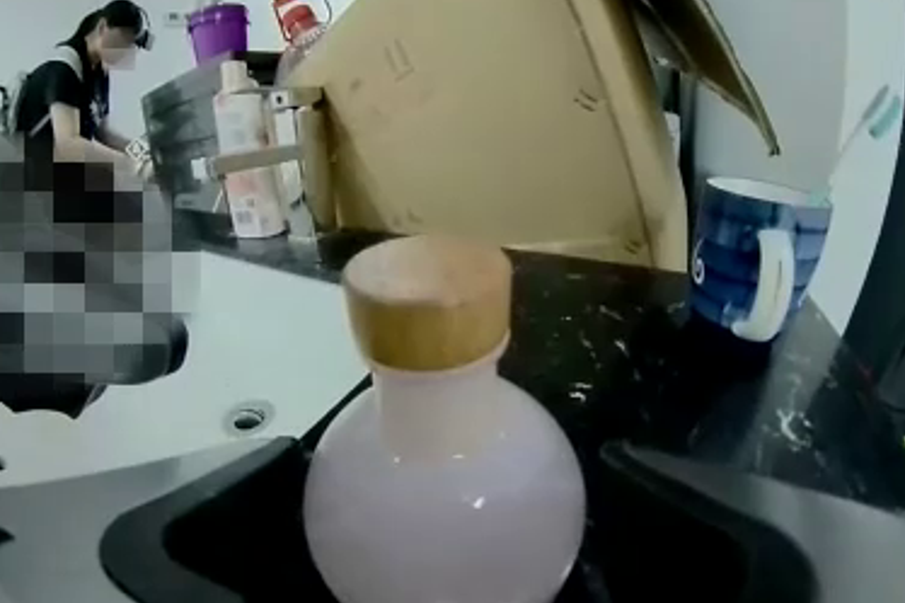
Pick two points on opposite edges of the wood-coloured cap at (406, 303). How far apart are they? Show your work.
Real span ~ 2.4 cm
Edges: (344, 303), (509, 303)
Apparent span = 509 - 344 = 165 px
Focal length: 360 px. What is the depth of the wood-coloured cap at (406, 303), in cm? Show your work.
Depth = focal length * real span / apparent span = 360 * 2.4 / 165 = 5.2 cm
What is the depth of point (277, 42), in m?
2.309
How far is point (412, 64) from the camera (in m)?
0.295
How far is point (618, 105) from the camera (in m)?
0.240
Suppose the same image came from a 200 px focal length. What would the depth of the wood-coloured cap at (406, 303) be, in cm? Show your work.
Depth = focal length * real span / apparent span = 200 * 2.4 / 165 = 2.9 cm
